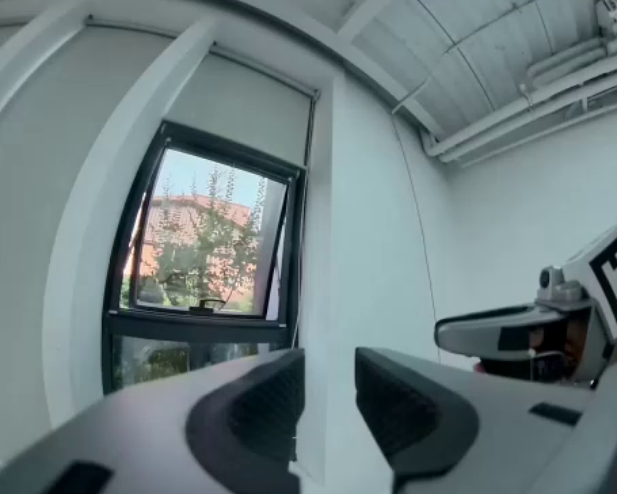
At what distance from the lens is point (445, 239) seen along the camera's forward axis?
1.38 meters

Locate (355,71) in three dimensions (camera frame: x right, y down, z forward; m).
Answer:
(0.330, -1.328, 1.240)

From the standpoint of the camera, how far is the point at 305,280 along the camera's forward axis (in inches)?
35.20

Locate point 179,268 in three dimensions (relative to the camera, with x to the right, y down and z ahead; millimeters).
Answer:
(-608, 96, 888)

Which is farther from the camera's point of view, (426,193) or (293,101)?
(426,193)

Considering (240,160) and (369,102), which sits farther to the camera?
(369,102)

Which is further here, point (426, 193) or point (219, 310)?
point (426, 193)

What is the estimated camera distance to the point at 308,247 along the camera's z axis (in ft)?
3.02

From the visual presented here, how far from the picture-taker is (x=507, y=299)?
43.64 inches

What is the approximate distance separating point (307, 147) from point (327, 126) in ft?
0.55

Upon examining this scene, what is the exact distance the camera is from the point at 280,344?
0.89 meters

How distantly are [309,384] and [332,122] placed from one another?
4.000 feet

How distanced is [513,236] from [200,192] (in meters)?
2.15

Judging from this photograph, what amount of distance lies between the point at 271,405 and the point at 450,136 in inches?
81.67

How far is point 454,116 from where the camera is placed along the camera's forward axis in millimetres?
1431

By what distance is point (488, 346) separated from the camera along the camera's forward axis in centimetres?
11.2

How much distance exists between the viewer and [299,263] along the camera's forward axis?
937 millimetres

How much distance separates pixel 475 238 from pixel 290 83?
6.055 feet

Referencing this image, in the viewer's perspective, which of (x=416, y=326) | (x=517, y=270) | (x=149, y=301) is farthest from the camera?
(x=517, y=270)

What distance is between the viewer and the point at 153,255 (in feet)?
2.72

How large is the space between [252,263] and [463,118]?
218.1cm

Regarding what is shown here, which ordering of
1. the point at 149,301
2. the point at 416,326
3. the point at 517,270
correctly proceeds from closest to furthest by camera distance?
1. the point at 149,301
2. the point at 416,326
3. the point at 517,270

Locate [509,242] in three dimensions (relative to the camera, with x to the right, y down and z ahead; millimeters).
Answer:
(1568, -47, 1184)
